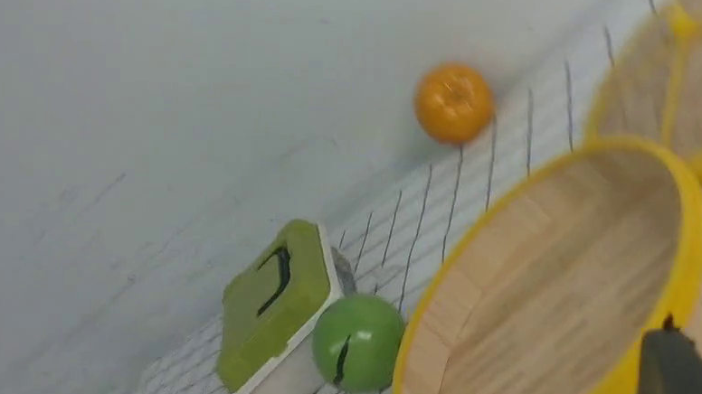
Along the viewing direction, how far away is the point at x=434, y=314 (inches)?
Roughly 22.3 inches.

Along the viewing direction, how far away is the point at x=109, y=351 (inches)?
Roughly 48.1 inches.

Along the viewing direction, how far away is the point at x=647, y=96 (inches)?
Roughly 22.5 inches.

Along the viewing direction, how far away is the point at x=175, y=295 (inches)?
Roughly 44.5 inches.

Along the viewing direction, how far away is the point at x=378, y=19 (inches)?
Roughly 32.1 inches.

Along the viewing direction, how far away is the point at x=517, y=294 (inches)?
Roughly 21.7 inches.

